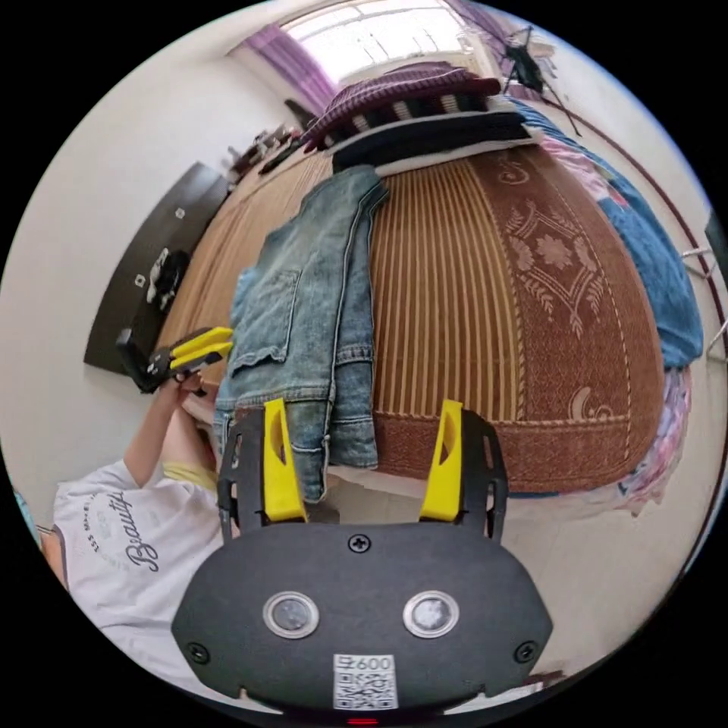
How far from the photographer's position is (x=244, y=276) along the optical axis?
53.1 cm

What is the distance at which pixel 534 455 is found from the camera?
208 millimetres

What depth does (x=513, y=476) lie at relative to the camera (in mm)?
215

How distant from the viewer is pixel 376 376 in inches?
13.12

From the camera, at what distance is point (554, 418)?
205 mm

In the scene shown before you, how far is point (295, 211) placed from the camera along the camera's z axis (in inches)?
24.56

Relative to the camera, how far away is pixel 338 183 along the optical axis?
0.370 metres

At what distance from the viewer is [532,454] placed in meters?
0.209

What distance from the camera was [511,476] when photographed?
21.6cm
